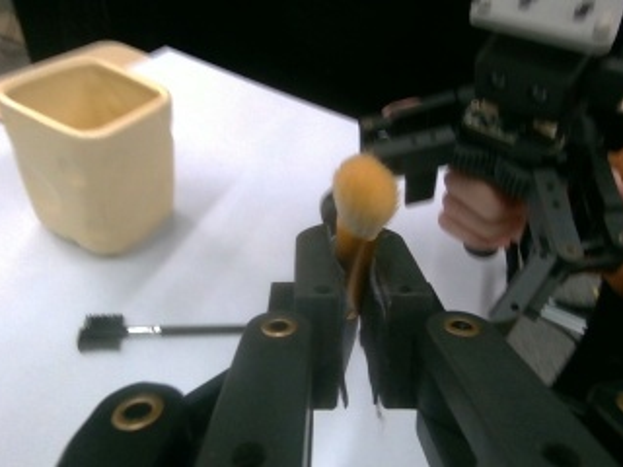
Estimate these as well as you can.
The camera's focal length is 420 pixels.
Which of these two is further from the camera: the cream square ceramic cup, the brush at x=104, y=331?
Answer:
the cream square ceramic cup
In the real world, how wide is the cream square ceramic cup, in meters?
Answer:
about 0.101 meters
